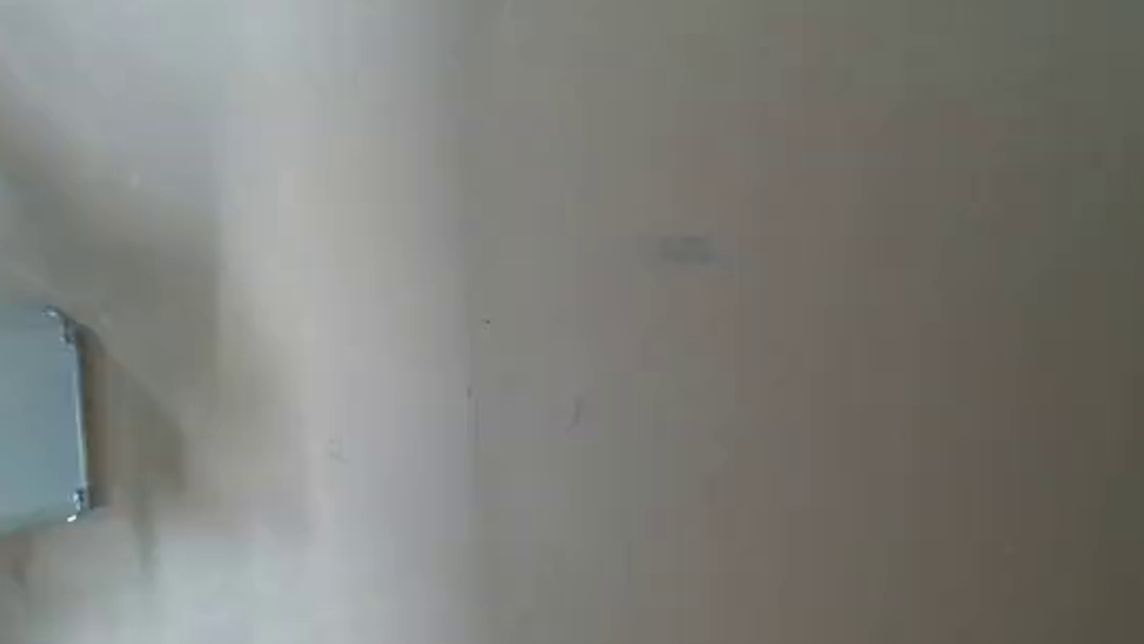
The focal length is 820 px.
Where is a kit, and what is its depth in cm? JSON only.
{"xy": [24, 448], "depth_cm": 57.7}
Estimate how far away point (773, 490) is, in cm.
62.8
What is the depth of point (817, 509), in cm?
62.8
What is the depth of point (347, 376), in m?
0.635
